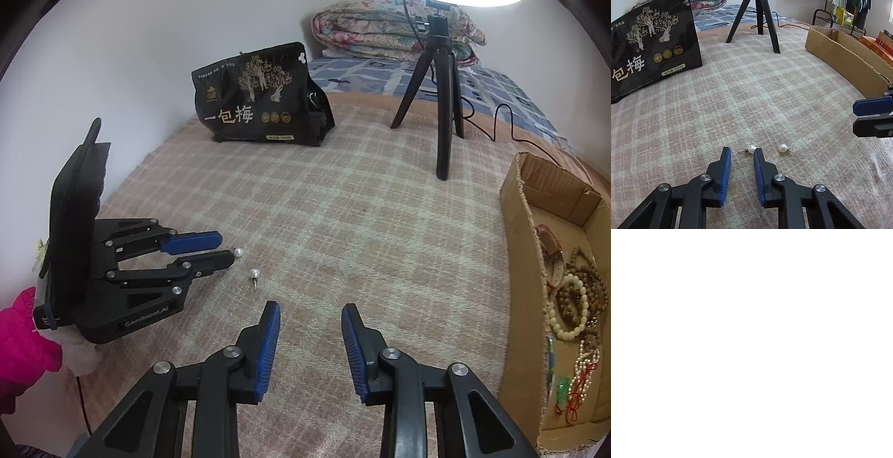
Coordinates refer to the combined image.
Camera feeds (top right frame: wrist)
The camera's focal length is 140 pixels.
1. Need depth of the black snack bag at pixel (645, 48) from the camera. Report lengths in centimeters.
16.0 cm.
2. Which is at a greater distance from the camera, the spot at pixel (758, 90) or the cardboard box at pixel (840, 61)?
The cardboard box at pixel (840, 61).
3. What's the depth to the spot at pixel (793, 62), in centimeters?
25.3 cm.
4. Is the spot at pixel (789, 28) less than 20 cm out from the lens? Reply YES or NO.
NO.
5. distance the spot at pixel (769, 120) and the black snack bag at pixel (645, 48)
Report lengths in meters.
0.234 m.
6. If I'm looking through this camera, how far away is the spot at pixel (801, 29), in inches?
17.2 in.
